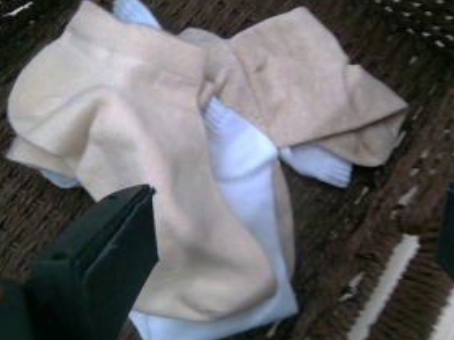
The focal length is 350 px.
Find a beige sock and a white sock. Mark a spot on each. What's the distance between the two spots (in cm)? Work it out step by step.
Beige sock: at (111, 91), depth ≈ 16.4 cm
White sock: at (313, 161), depth ≈ 22.0 cm
Offset in the image plane ≈ 10.7 cm
Depth offset = 22.0 − 16.4 = 5.6 cm
Total distance = √(offset in the image plane² + depth offset²) = √(10.7² + 5.6²) = 12.1 cm
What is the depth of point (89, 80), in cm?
16.9
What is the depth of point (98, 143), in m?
0.163
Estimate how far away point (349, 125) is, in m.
0.212
